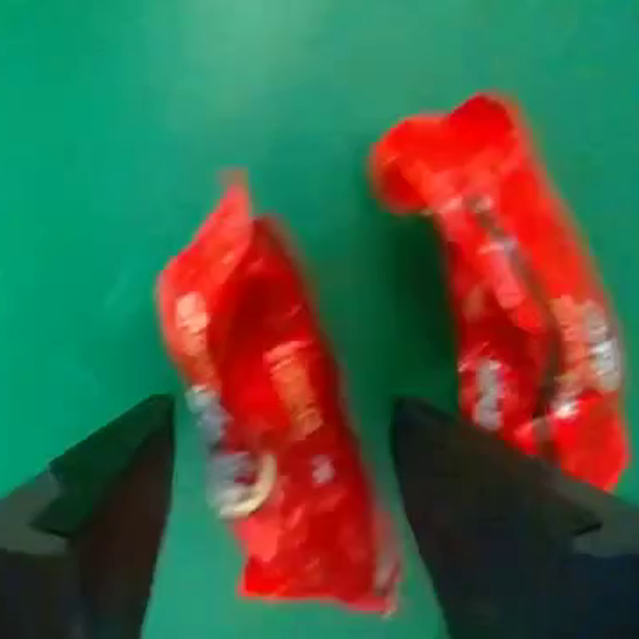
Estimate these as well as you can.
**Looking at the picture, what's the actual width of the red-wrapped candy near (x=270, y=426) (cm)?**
2.4 cm.

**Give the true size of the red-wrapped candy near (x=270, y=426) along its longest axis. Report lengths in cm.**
6.9 cm.

